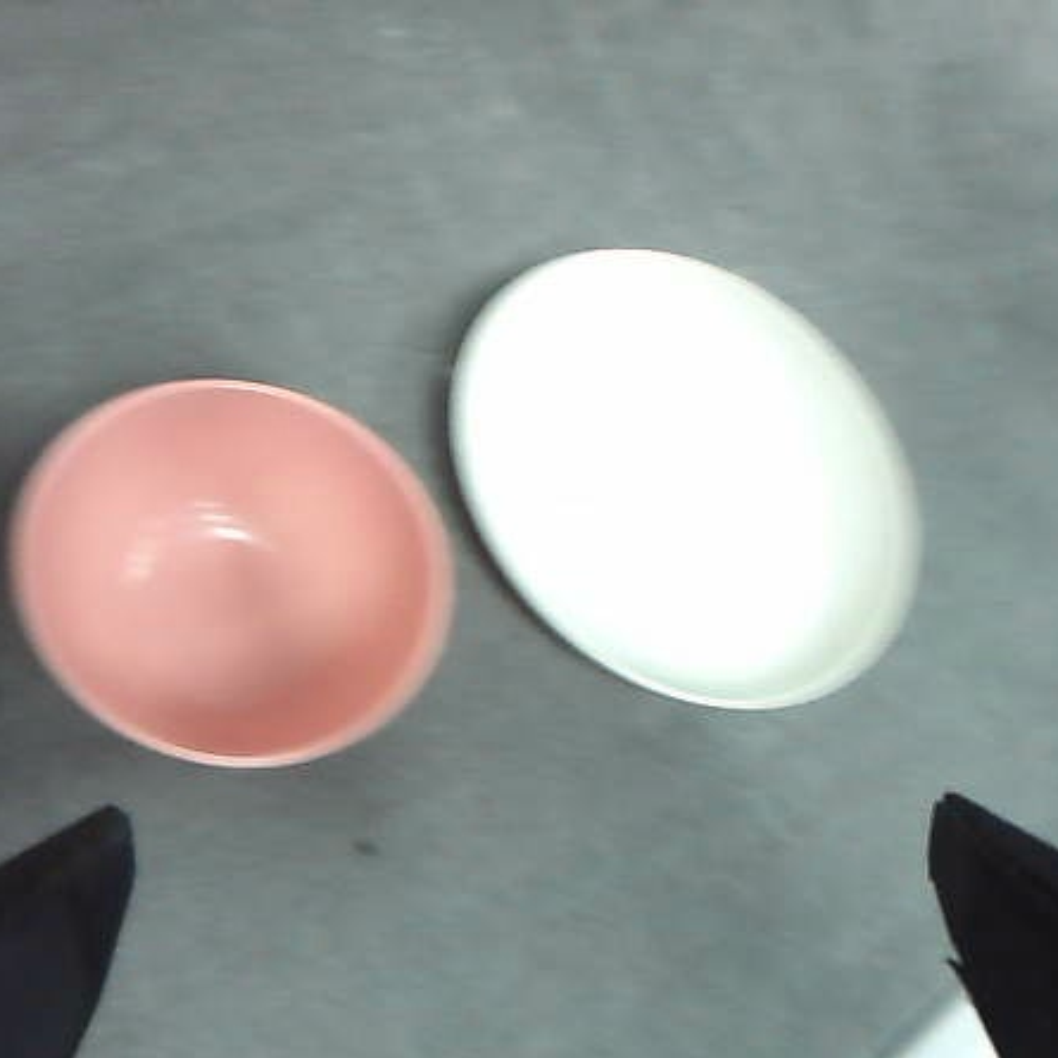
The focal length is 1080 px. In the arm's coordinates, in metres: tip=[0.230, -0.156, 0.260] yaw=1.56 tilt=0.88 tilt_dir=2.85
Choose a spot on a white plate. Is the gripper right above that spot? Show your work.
White plate: at (685, 476)
Going straight down, the gripper lands at: (282, 1017)
Error right in the image ≈ 0.142 m
Error up in the image ≈ 0.213 m
Image right, in the arm's axes = (cos(yaw), sin(yaw)) = (cos(1.56), sin(1.56)) = (0.011, 1.000)
Image up, in the arm's axes = (-sin(yaw), cos(yaw)) = (-1.000, 0.011)
Move = error right × image right + error up × image up = 0.142 × (0.011, 1.000) + 0.213 × (-1.000, 0.011) = (-0.211, 0.144) m
New position = tip + move = (0.230, -0.156) + (-0.211, 0.144) = (0.019, -0.012) m
Length of the move = √((-0.211)² + 0.144²) = 0.255 m
Lined up (within 0.02 m)? 0.255 ≥ 0.02, so no
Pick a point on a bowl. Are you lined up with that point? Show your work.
Bowl: at (236, 583)
Going straight down, the gripper lands at: (282, 1017)
Error right in the image ≈ -0.032 m
Error up in the image ≈ 0.134 m
Image right, in the arm's axes = (cos(yaw), sin(yaw)) = (cos(1.56), sin(1.56)) = (0.011, 1.000)
Image up, in the arm's axes = (-sin(yaw), cos(yaw)) = (-1.000, 0.011)
Move = error right × image right + error up × image up = -0.032 × (0.011, 1.000) + 0.134 × (-1.000, 0.011) = (-0.134, -0.031) m
New position = tip + move = (0.230, -0.156) + (-0.134, -0.031) = (0.096, -0.187) m
Length of the move = √((-0.134)² + (-0.031)²) = 0.138 m
Lined up (within 0.02 m)? 0.138 ≥ 0.02, so no
